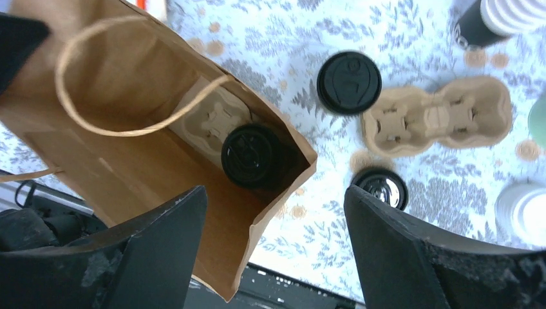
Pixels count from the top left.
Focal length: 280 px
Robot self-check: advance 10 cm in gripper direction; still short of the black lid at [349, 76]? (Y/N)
Y.
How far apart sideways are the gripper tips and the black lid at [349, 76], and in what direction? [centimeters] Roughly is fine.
10 cm to the right.
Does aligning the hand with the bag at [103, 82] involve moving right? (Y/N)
N.
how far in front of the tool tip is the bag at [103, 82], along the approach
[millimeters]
174 mm.
